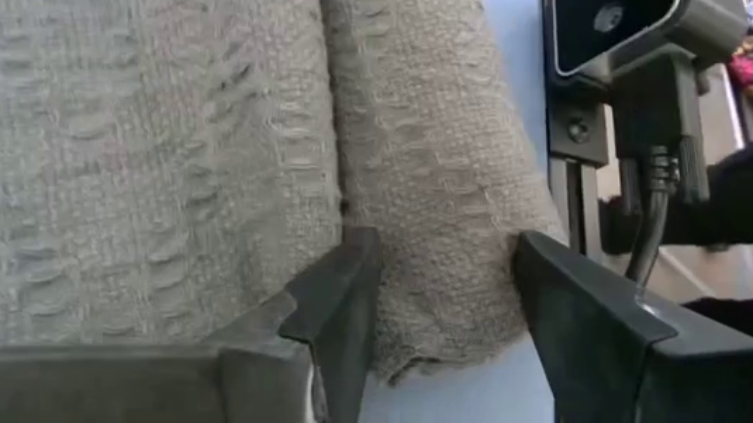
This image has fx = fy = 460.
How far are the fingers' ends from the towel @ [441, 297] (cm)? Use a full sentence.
The gap from the gripper tips to the towel @ [441, 297] is around 1.1 cm.
